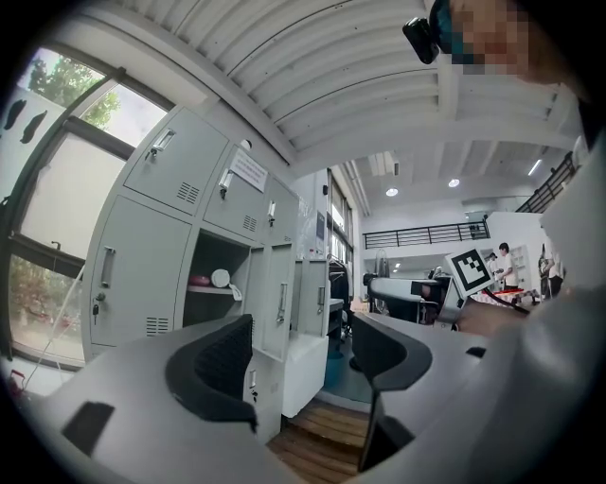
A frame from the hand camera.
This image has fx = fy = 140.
Looking through the camera, the point at (374, 219) is about 5.40 metres away.
From where the picture was taken, the point at (257, 243) is about 0.68 metres away.
In terms of distance to the camera, between the point at (339, 129) and the point at (376, 217) the larger belongs to the point at (376, 217).
In this photo, of the point at (243, 170) and the point at (374, 249), the more distant one is the point at (374, 249).
The vector from the point at (376, 217) to the point at (374, 249) has a length of 1.28 metres.
